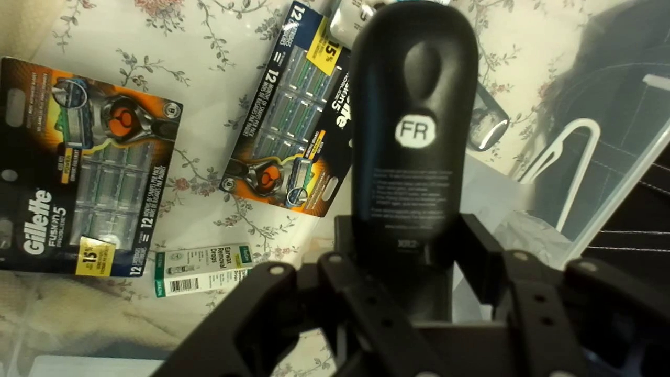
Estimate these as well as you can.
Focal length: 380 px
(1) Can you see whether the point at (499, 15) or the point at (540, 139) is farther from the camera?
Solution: point at (540, 139)
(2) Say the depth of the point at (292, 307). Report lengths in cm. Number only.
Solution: 11.4
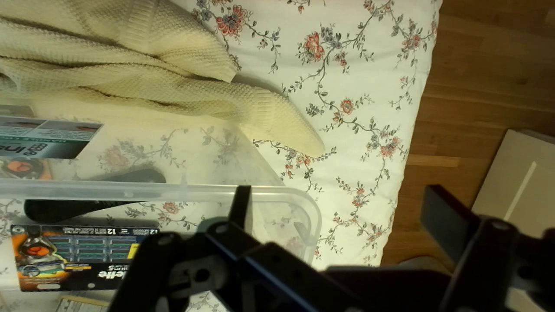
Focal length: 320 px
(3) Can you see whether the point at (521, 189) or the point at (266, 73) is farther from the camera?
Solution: point at (521, 189)
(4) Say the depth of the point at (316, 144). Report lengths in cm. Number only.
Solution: 52.0
